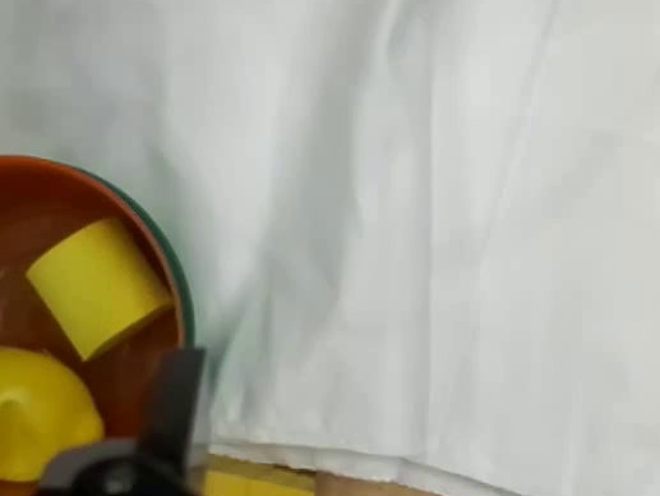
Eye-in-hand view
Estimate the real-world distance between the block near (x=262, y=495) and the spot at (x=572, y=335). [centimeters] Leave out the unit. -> 13.7
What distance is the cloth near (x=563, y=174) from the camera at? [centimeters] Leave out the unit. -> 37.2
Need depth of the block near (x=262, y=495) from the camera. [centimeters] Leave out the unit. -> 31.8
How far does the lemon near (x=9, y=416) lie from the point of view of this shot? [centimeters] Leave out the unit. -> 30.0
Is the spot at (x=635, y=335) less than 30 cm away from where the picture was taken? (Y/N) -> N.
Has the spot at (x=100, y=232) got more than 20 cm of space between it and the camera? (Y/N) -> Y.
